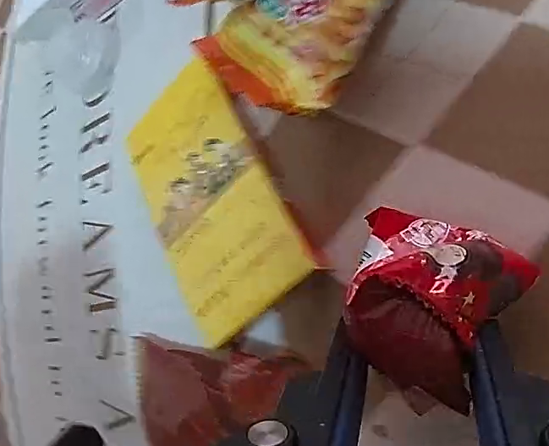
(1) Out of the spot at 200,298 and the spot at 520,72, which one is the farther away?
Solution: the spot at 200,298
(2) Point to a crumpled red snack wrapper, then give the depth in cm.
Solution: 434,287, 10.3 centimetres
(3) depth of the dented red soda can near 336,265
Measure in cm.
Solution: no dented red soda can in view
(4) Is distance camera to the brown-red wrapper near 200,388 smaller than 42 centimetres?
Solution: yep
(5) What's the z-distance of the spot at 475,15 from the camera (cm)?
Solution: 14.3 centimetres
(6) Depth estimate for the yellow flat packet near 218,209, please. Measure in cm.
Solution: 18.2 centimetres
